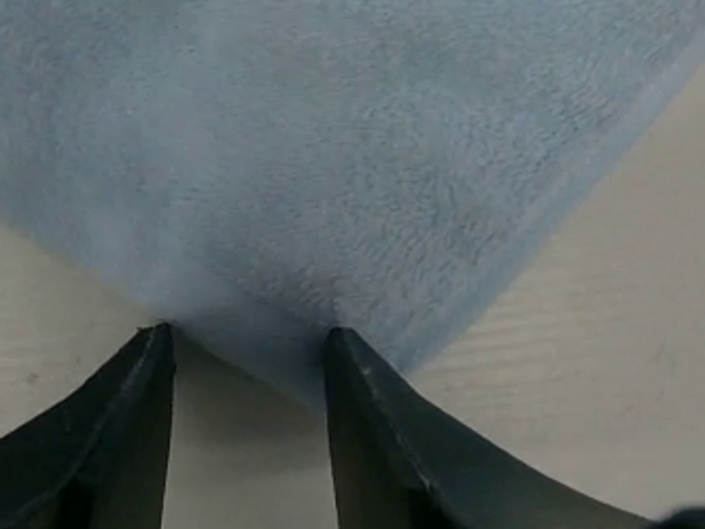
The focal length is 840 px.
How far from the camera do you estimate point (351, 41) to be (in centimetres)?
13.6

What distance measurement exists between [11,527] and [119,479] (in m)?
0.028

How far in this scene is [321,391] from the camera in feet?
0.510

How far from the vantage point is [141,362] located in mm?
123

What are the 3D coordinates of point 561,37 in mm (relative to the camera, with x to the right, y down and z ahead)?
(34, -37, 141)

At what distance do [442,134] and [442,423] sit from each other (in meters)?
0.056

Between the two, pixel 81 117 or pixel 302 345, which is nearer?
pixel 81 117

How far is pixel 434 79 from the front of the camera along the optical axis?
5.51 inches

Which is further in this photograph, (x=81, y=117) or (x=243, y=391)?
(x=243, y=391)

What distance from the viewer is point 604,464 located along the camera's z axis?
0.556 feet

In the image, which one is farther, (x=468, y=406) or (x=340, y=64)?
(x=468, y=406)

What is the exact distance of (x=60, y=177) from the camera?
0.134m

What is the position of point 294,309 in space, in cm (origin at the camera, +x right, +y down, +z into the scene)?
(-1.1, 0.8, 14.9)

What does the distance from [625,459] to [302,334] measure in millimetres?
70

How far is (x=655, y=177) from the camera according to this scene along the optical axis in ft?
0.506

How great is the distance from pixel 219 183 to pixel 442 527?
82 millimetres

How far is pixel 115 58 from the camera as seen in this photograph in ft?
0.420

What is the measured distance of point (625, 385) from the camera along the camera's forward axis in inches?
6.51

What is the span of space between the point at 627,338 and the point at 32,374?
0.110 metres

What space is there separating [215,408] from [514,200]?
0.216ft

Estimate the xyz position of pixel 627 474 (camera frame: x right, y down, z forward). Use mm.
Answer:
(53, 41, 171)
